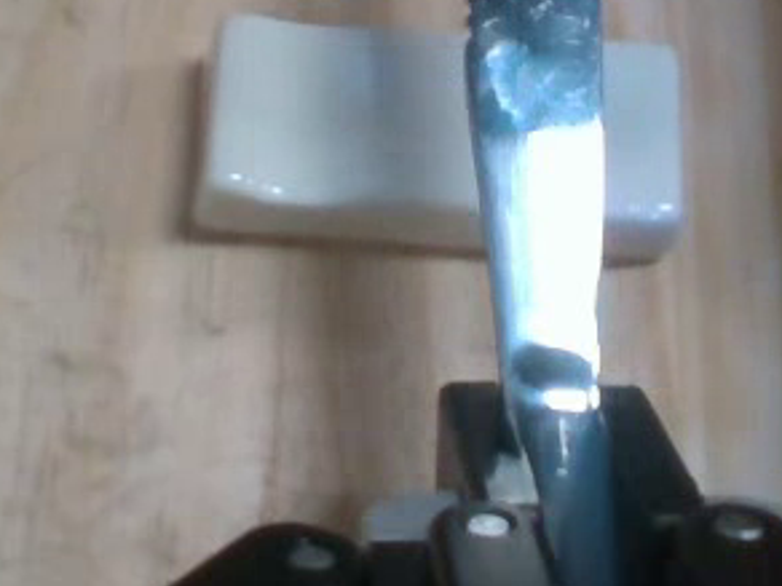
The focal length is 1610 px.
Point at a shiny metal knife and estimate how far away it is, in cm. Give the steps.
Pixel: (536, 124)
Opposite edges: (470, 96), (601, 93)
Apparent size = √((601 − 470)² + (96 − 93)²) = 131 px
Real size ≈ 1.4 cm
Depth = focal length × real size / apparent size = 1610 × 1.4 / 131 = 17.2 cm
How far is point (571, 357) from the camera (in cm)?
17.2
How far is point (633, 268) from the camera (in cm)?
25.8
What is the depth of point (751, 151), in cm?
26.7
